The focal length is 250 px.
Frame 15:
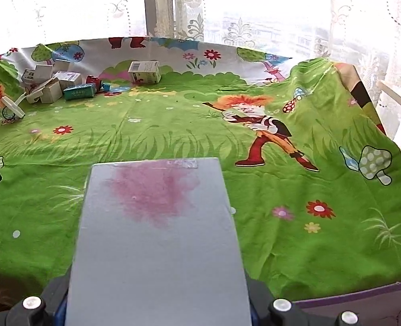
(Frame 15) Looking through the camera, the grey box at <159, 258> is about 8.4 cm away.
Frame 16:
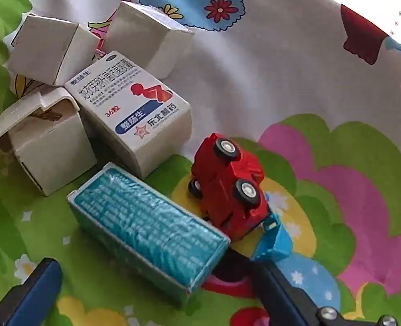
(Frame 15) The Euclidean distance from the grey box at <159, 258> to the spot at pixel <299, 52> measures 71.6 cm.
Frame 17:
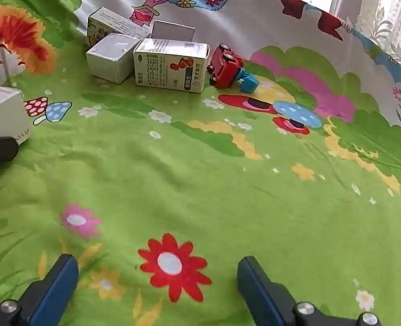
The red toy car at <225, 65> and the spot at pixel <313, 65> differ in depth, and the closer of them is the red toy car at <225, 65>.
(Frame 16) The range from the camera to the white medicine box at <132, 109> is 12.0 cm.
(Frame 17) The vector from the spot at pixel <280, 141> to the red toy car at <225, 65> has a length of 9.7 cm.
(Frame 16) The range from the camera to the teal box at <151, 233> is 9.3 cm.
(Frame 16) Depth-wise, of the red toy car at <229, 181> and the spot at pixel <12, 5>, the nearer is the red toy car at <229, 181>.
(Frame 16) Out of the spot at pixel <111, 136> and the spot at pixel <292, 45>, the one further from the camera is the spot at pixel <292, 45>.
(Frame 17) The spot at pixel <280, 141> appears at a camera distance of 20.5 cm.
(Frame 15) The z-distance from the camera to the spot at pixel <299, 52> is 62.4 cm.
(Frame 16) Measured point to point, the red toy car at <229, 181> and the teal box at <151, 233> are 4.3 cm apart.
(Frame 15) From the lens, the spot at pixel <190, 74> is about 59.4 cm away.
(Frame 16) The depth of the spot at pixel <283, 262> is 12.0 cm.
